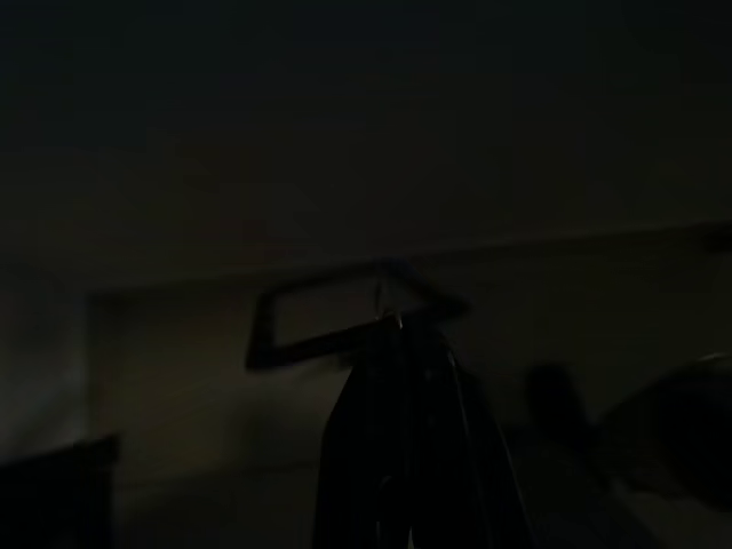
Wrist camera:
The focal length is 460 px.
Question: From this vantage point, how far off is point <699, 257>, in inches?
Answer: Estimated at 31.5 in.

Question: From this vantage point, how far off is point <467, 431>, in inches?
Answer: Estimated at 2.8 in.

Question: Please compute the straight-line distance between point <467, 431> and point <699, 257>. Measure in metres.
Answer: ~0.935 m

